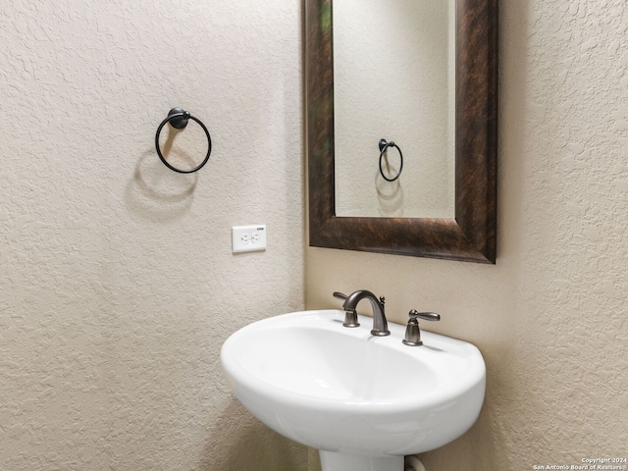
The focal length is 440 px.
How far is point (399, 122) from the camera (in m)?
1.261
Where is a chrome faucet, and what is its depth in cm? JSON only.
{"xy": [376, 311], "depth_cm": 117.6}
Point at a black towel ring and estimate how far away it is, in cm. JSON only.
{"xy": [181, 124], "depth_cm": 119.9}
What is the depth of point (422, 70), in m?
1.189
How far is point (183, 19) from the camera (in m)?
1.231
